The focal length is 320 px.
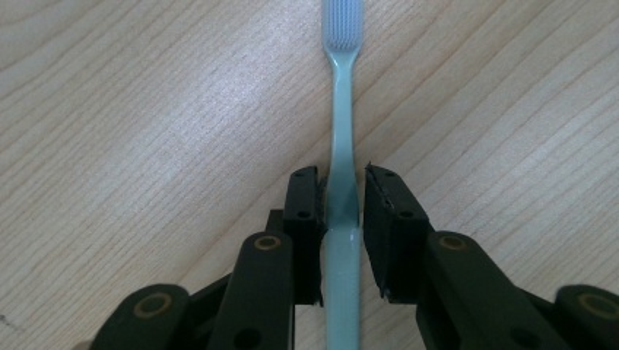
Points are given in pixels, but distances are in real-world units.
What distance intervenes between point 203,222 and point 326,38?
78 mm

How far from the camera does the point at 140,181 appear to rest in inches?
4.49

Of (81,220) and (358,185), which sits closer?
(358,185)

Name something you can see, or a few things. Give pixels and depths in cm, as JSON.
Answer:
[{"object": "pale green toothbrush", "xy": [340, 94], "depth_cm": 10.3}]

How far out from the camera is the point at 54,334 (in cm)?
13.0

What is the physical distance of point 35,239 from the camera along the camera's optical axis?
0.393 feet

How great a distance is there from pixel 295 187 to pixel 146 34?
2.85 inches

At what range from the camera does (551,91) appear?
4.14 inches

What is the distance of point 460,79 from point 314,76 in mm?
49

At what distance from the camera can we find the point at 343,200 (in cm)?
9.3

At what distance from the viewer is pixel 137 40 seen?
0.338 feet

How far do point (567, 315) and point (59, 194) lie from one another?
151 millimetres

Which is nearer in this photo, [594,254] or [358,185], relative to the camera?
[358,185]

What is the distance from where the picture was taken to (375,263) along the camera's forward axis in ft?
0.281

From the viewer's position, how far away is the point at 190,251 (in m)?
0.120

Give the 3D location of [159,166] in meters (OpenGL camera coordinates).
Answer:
(-0.053, 0.003, -0.113)

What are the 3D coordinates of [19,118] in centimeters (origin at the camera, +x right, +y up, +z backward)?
(-10.1, 1.9, -10.9)
